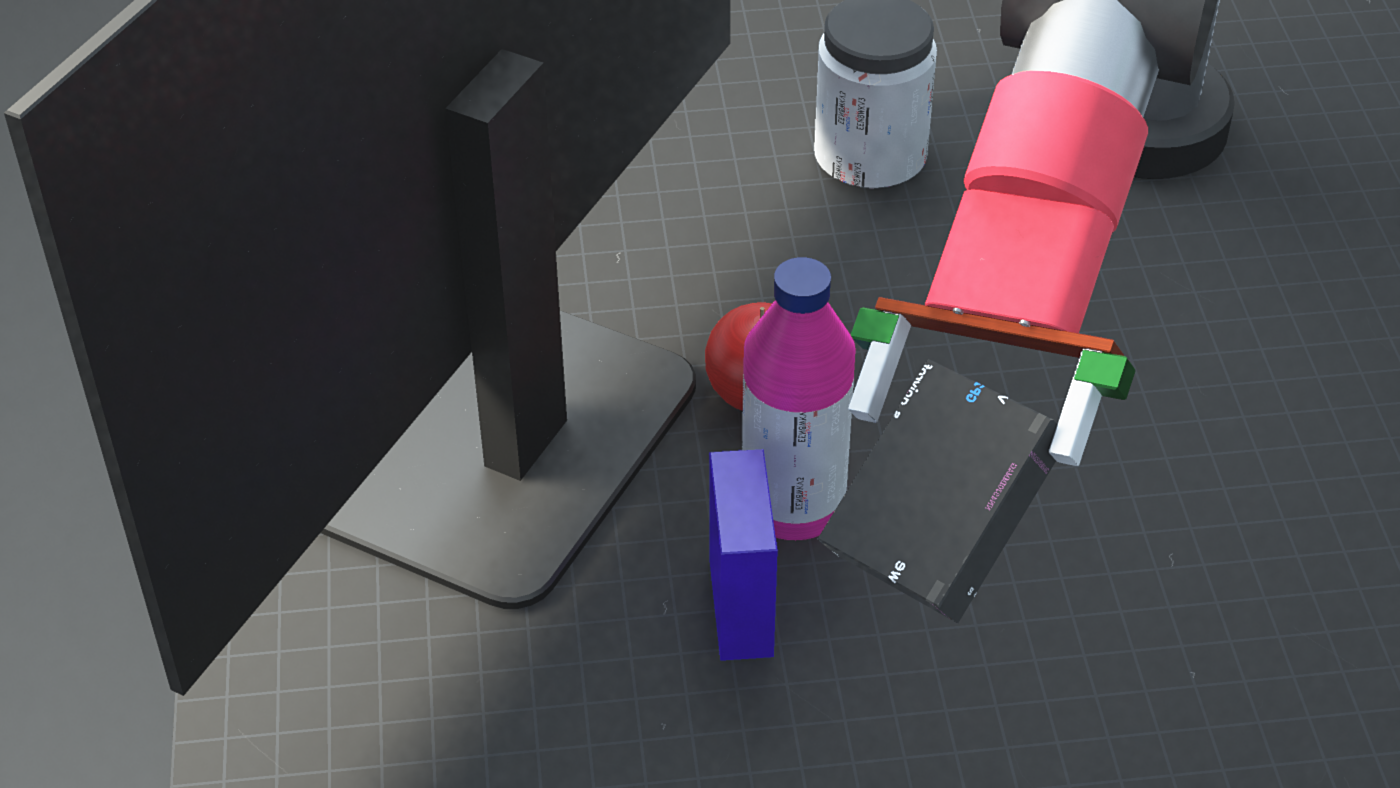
<question>please estimate depth for the spot at pixel 555,85
Report lengths in cm. No need to be exact. Don't use digits.</question>
<answer>One hundred twenty-five centimetres</answer>
<question>Distance of the jar @ 875,92 from the lens (cm)? No need to be exact. Don't use digits.</question>
<answer>One hundred forty-five centimetres</answer>
<question>I'd like the distance from the camera to the monitor @ 350,281. Report lengths in cm. No need to be exact. Don't use digits.</question>
<answer>One hundred eleven centimetres</answer>
<question>How far from the camera would you say the spot at pixel 420,409 is (cm)? No need to be exact. Don't use digits.</question>
<answer>One hundred twenty-three centimetres</answer>
<question>Depth-wise, the bottle @ 800,399 or the box @ 942,489: which comes first?</question>
<answer>The box</answer>
